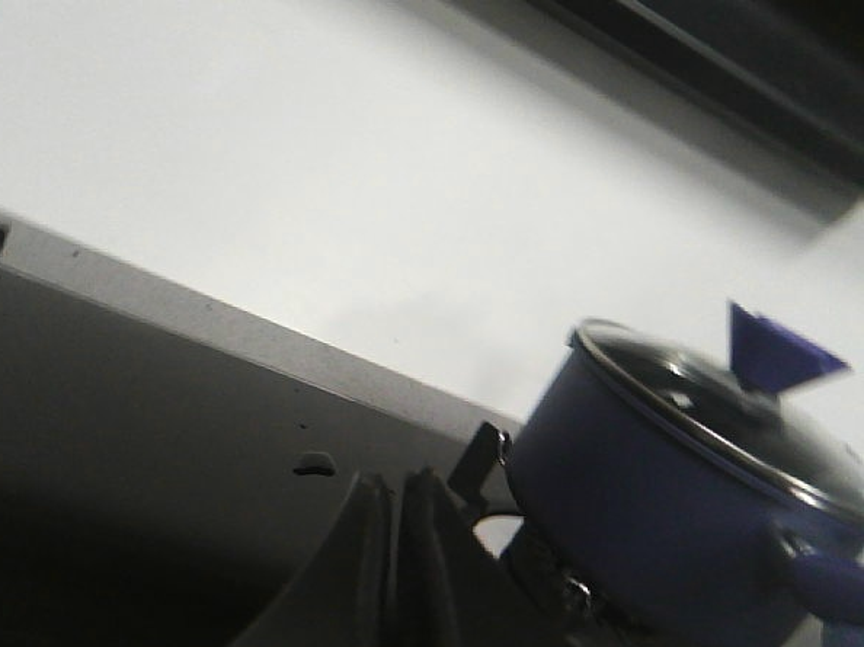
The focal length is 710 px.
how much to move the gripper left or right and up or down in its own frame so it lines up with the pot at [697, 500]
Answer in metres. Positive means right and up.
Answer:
(0.122, -0.098)
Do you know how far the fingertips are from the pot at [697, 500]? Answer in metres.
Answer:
0.216
